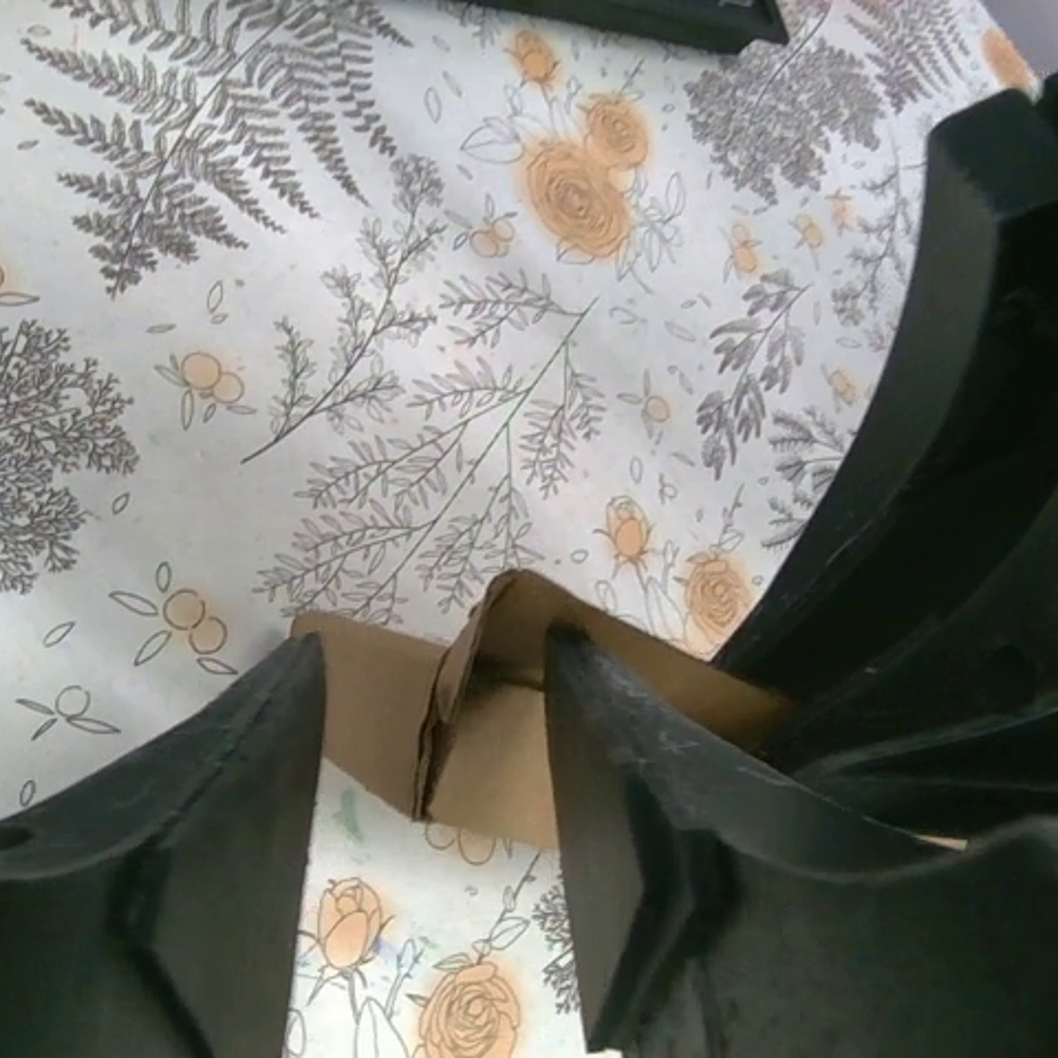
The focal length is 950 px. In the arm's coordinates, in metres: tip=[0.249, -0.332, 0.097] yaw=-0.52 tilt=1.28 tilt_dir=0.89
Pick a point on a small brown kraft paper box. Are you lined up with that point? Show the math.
Small brown kraft paper box: at (430, 706)
Spot straight below the gripper: (422, 665)
Gap right in the image ≈ 0.004 m
Gap up in the image ≈ -0.006 m
Image right, in the arm's axes = (cos(yaw), sin(yaw)) = (cos(-0.52), sin(-0.52)) = (0.868, -0.497)
Image up, in the arm's axes = (-sin(yaw), cos(yaw)) = (0.497, 0.868)
Move = gap right · image right + gap up · image up = 0.004 · (0.868, -0.497) + (-0.006) · (0.497, 0.868) = (0.000, -0.007) m
Goal = tip + move = (0.249, -0.332) + (0.000, -0.007) = (0.249, -0.339) m
Length of the move = √(0.000² + (-0.007)²) = 0.007 m
Lined up (within 0.02 m)? 0.007 < 0.02, so yes
